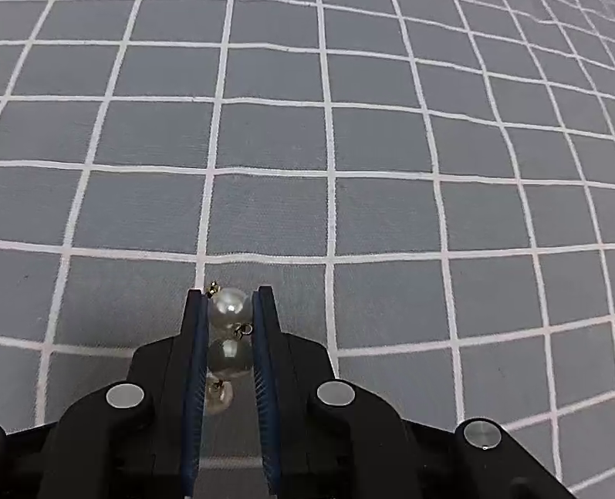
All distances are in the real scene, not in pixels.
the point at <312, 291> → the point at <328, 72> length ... 11.1 centimeters
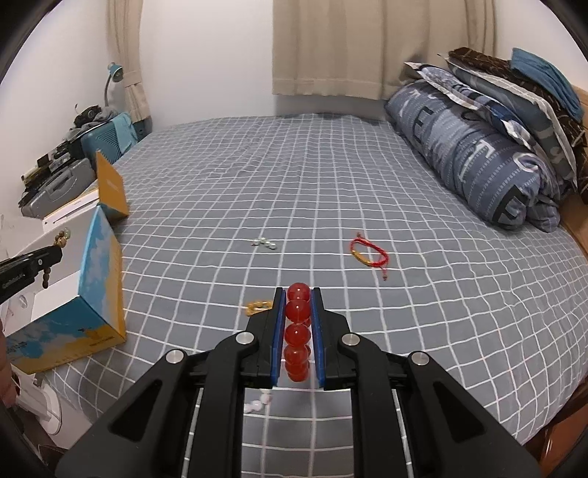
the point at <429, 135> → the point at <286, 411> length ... 84.2 centimeters
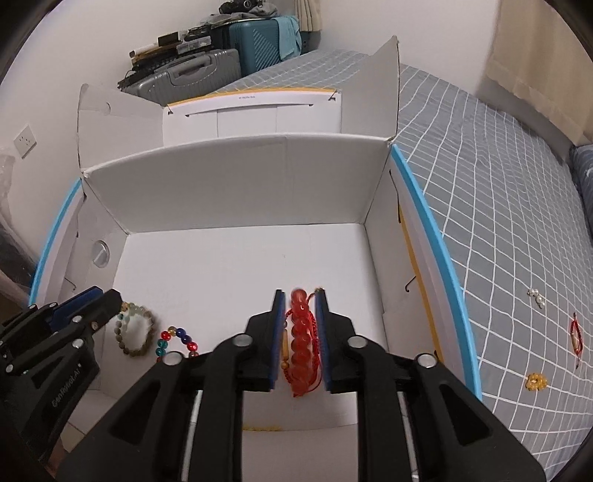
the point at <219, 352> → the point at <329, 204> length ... 20.0 centimeters
